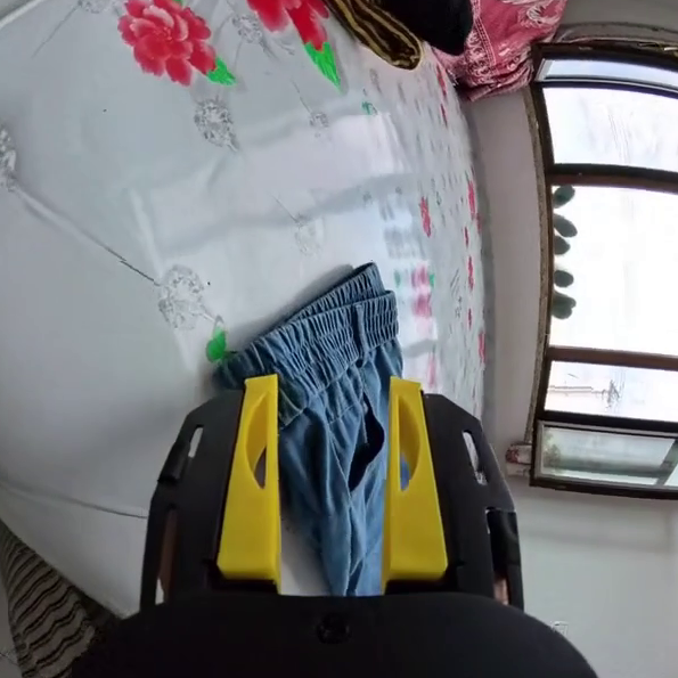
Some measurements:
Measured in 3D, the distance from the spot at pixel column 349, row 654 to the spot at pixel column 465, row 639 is 2.1 cm.
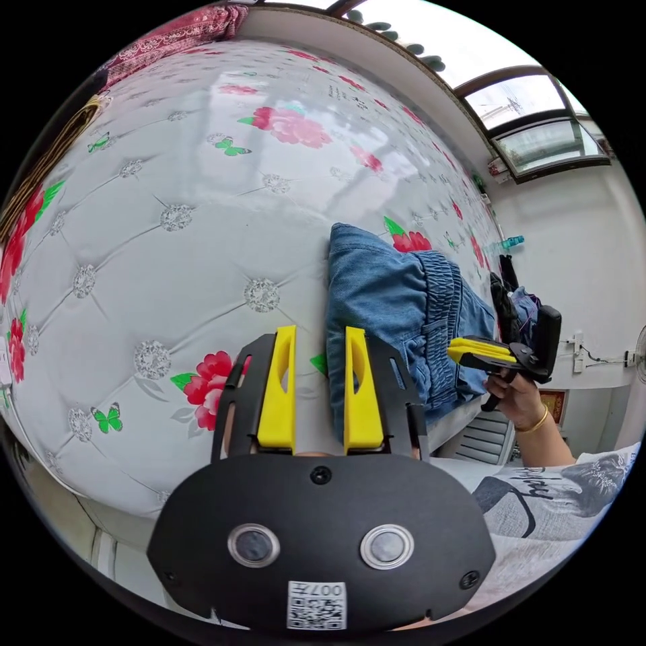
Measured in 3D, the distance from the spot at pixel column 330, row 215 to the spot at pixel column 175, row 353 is 26.4 cm.
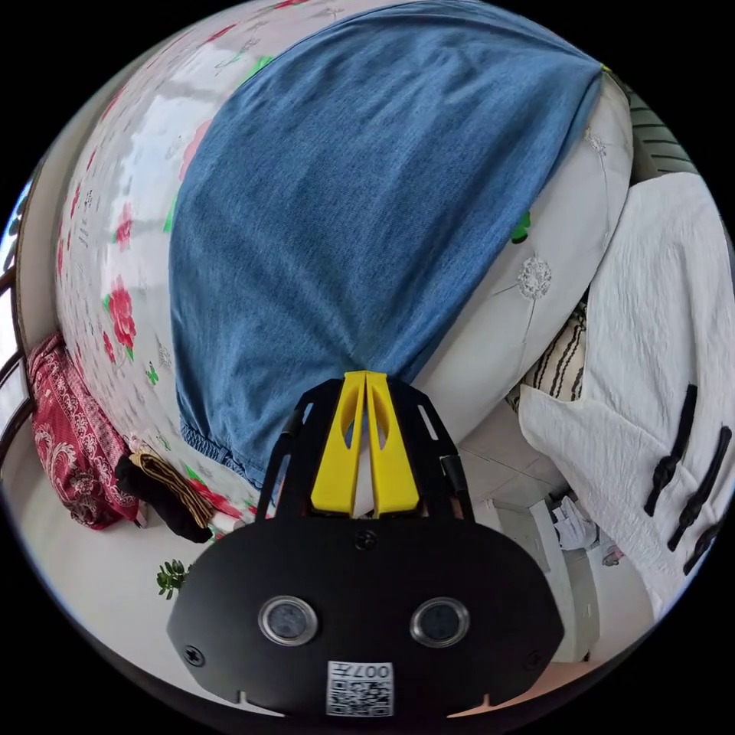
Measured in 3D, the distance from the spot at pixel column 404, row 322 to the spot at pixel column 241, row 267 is 13.1 cm.
